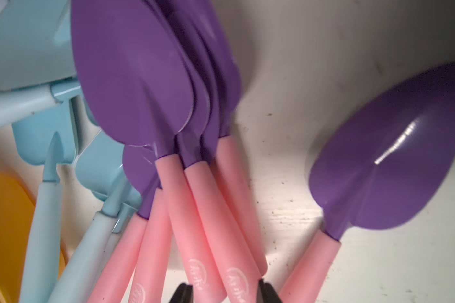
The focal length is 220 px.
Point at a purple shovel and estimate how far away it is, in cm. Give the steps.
Location: (383, 162)
Opposite edges: (327, 143), (405, 222)
Apparent span = sqrt((405 - 327)**2 + (222 - 143)**2) = 111 px
Real span ~ 7.2 cm
Distance = focal length * real span / apparent span = 220 * 7.2 / 111 = 14.3 cm
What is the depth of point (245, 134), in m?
0.164
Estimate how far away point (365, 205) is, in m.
0.149
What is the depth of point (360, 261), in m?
0.163
